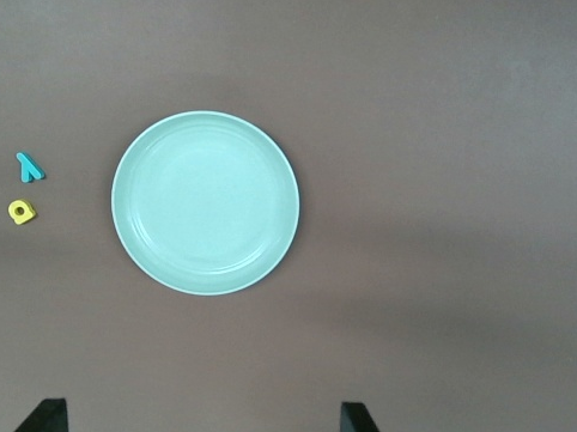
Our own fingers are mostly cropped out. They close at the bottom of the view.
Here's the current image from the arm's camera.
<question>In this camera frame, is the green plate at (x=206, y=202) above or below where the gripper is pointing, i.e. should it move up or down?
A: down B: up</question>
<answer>B</answer>
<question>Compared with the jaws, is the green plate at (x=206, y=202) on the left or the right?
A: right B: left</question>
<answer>B</answer>
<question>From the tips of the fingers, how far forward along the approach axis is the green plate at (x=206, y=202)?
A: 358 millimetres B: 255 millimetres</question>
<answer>A</answer>
